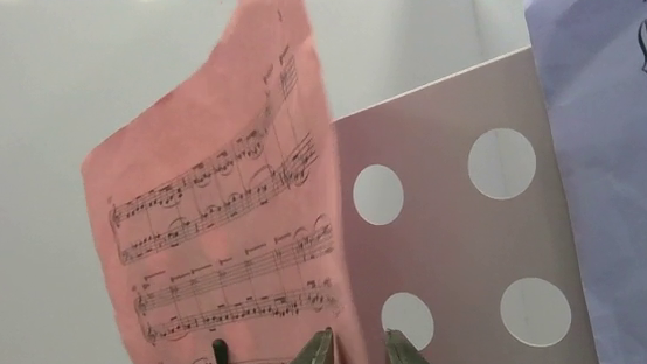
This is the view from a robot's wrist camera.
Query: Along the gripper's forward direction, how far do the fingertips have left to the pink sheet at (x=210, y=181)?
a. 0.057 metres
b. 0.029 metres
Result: a.
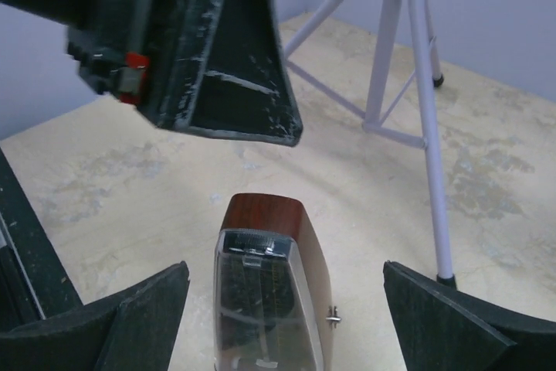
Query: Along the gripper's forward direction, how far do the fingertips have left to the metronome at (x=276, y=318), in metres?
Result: 0.007 metres
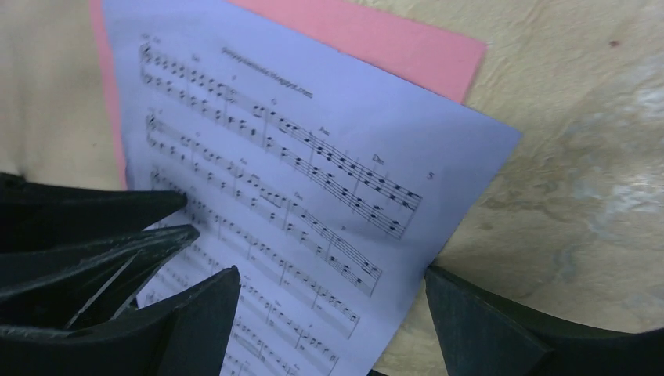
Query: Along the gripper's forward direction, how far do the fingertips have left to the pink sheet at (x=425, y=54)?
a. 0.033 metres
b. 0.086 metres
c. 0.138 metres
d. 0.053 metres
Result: a.
